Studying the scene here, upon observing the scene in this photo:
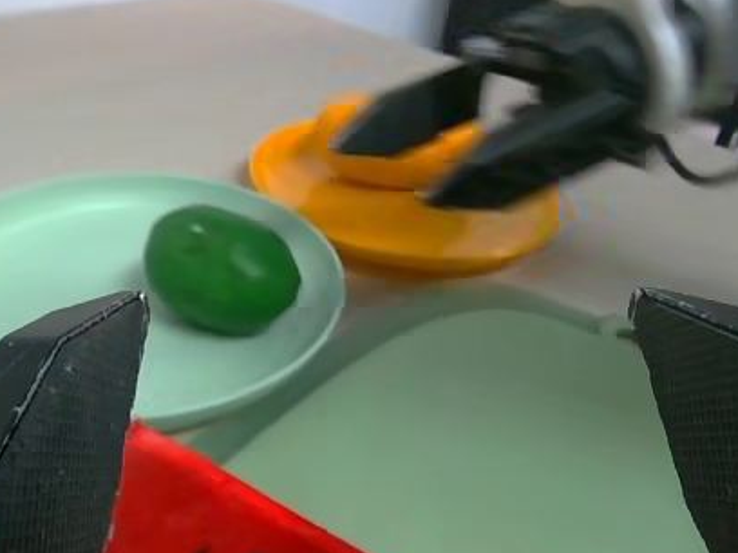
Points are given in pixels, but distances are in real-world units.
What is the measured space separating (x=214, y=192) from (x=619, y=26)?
0.225 meters

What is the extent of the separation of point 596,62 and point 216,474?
0.202 metres

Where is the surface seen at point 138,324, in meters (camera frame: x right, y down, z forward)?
(-0.033, 0.007, 0.100)

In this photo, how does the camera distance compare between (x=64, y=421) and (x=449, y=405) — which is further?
(x=449, y=405)

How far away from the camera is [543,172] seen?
0.260 m

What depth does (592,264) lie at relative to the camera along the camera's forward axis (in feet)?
1.351

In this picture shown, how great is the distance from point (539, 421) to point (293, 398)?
9.8cm

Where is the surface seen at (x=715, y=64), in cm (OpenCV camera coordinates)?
(13.9, -8.6, 29.1)

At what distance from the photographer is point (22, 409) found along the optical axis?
6.4cm

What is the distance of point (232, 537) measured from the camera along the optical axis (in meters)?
0.143

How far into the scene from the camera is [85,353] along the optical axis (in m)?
0.079

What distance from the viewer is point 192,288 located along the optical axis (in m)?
0.297

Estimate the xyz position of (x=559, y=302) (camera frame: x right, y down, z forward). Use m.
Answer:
(0.097, 0.013, 0.372)

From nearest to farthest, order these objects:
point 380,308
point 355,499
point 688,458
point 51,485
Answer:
point 51,485 < point 688,458 < point 355,499 < point 380,308

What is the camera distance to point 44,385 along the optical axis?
0.223 ft

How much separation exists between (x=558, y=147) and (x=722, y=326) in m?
0.182

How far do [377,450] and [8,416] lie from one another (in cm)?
21.0

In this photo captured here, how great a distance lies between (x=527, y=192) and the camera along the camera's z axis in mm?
267

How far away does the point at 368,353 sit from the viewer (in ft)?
1.026

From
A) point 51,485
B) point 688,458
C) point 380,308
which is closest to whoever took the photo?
point 51,485

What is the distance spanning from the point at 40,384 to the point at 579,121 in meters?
0.222

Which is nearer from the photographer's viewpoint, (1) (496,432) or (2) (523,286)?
(1) (496,432)

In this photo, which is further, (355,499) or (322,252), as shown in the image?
(322,252)
